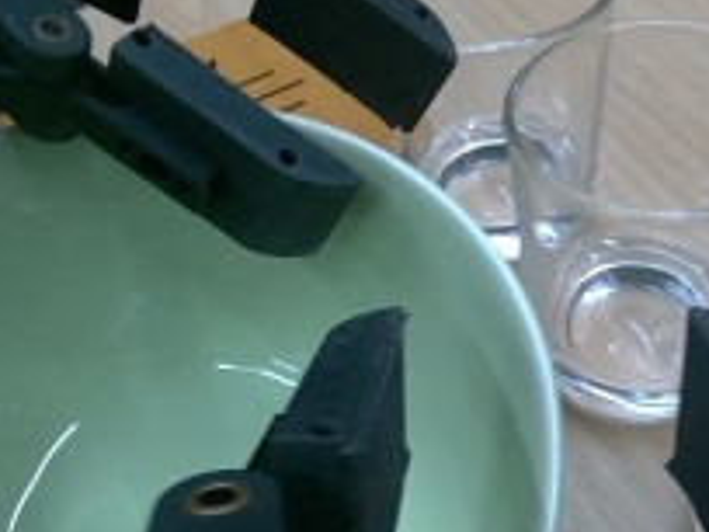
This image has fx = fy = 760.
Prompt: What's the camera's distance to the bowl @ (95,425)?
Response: Somewhere near 16.1 cm.

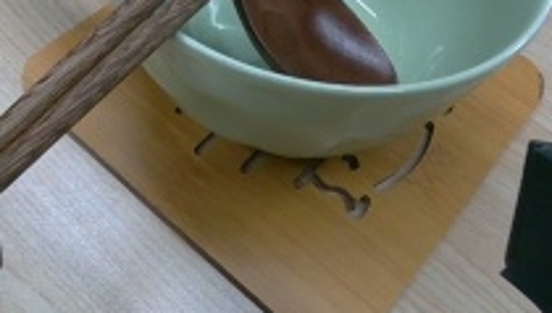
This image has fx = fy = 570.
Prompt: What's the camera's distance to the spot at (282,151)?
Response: Somewhere near 15.7 cm.

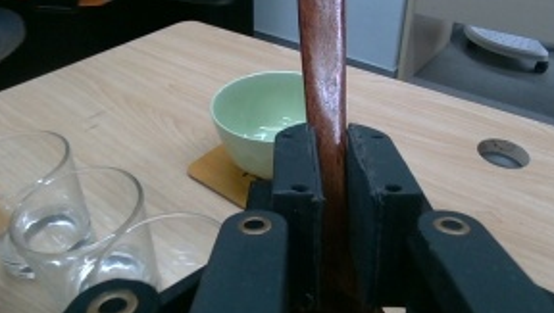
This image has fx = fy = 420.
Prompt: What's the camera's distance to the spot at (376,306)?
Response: Somewhere near 8.0 cm.

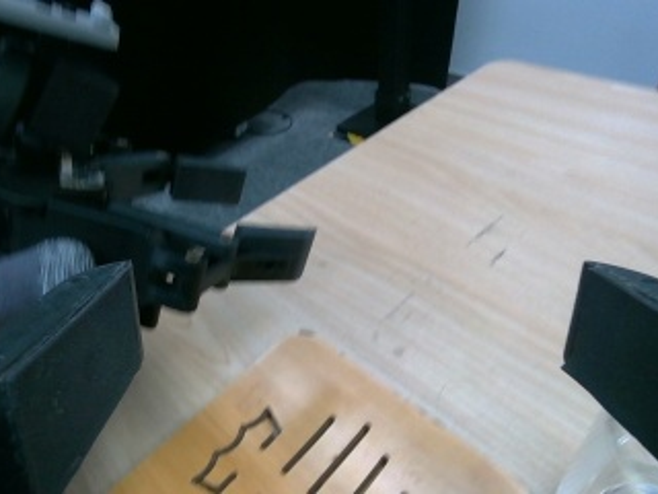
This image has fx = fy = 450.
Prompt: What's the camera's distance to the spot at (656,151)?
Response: Somewhere near 37.2 cm.

